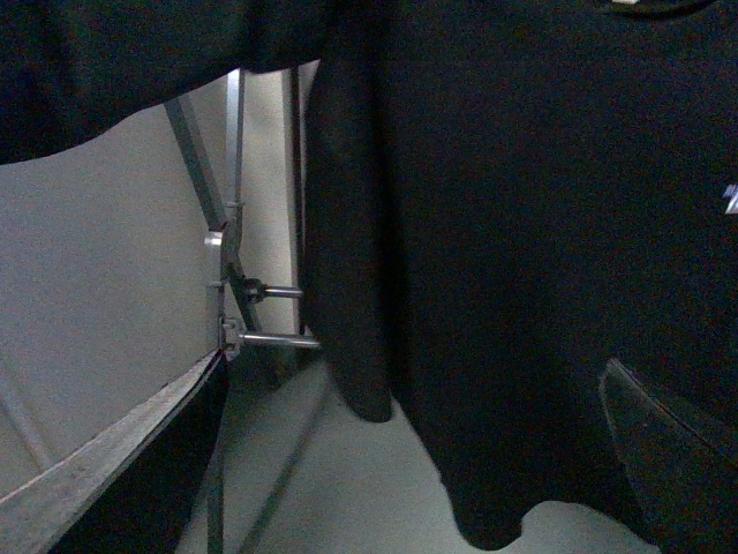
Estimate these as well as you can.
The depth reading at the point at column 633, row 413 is 89 mm.
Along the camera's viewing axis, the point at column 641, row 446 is 86 mm out.
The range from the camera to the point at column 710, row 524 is 72 mm.
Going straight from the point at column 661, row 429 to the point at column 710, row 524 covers 15 mm.
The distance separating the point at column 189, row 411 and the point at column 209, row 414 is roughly 9 mm.
